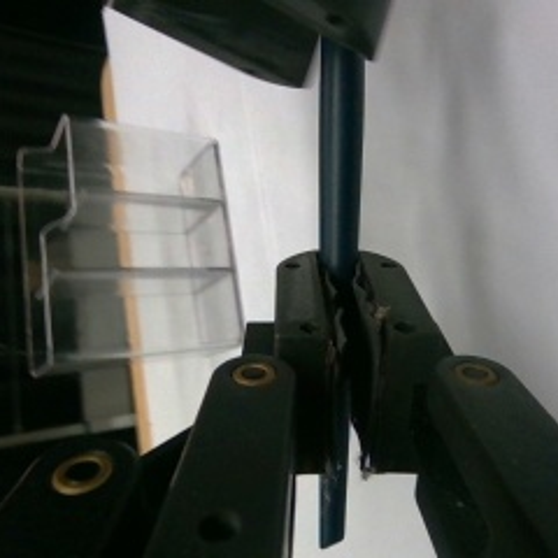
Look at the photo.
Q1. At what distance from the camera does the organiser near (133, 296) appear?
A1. It's about 0.255 metres away.

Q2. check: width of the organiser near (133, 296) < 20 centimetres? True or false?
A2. true

